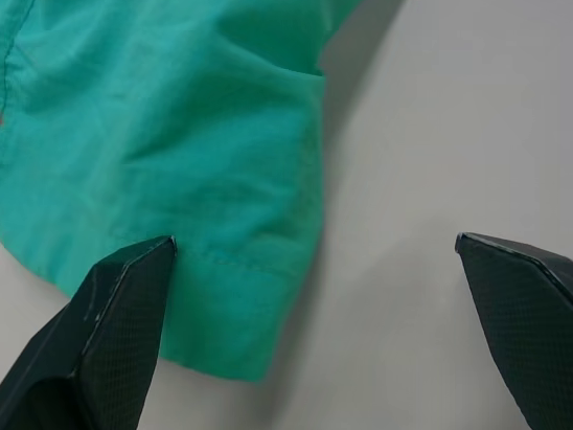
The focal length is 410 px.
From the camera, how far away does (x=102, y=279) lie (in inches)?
2.72

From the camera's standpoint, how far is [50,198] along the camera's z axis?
145 millimetres

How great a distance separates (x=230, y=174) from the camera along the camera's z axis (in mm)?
98

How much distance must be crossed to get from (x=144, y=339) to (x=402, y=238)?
0.085m

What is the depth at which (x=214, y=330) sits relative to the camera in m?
0.098

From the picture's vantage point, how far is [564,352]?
0.068m

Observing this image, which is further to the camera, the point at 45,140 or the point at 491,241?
the point at 45,140

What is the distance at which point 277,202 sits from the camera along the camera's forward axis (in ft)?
0.326

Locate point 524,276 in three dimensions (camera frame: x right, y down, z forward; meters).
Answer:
(0.044, 0.011, 0.077)

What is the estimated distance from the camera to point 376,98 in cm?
14.8

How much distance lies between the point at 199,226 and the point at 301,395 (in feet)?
0.220

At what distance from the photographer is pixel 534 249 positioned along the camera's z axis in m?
0.082

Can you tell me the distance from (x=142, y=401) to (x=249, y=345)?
1.11 inches

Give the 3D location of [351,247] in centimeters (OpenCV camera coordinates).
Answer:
(2.1, 1.1, 13.5)

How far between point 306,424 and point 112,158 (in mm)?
97

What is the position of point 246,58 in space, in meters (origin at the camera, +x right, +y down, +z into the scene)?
(-0.010, -0.039, 0.100)

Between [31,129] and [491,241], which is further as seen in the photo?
[31,129]

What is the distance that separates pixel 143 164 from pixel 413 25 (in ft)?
0.373

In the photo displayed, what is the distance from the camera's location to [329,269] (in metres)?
0.136

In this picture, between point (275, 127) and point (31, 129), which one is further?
point (31, 129)
